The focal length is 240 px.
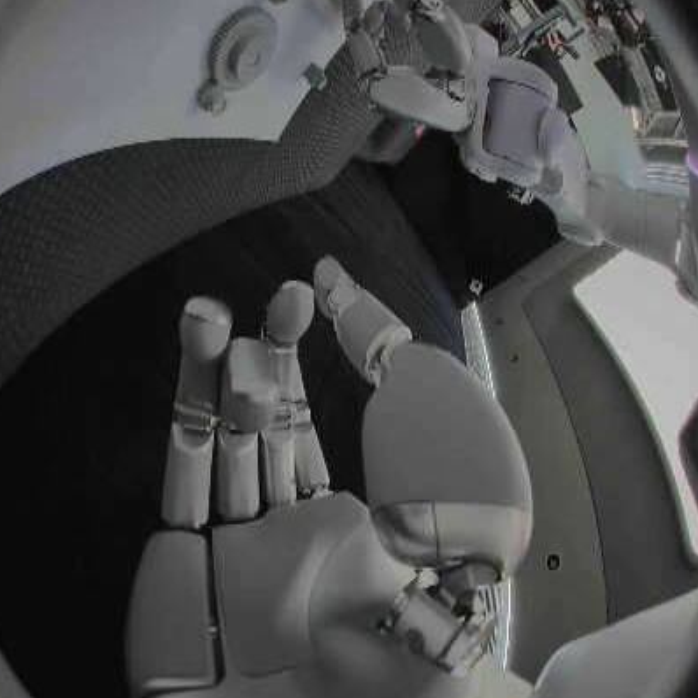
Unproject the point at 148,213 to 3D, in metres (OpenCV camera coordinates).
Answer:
(-0.197, -0.112, 0.167)

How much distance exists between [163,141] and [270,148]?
0.623 feet

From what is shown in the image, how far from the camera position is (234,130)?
19.3cm

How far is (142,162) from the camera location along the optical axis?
12.4 cm

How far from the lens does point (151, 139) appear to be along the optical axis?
0.115 meters

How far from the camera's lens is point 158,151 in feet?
0.436

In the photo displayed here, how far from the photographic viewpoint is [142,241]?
0.603 feet

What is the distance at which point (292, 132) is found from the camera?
0.981ft

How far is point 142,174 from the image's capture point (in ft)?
0.435

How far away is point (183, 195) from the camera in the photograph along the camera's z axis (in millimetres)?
201

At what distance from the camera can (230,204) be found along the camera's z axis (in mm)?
310

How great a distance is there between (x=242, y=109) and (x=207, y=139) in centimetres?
4.3

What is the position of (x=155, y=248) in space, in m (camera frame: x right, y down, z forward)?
(-0.226, -0.098, 0.210)

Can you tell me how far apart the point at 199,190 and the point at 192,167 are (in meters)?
0.039

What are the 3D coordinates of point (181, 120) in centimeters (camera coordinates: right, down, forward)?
(-13.2, -15.2, 12.7)
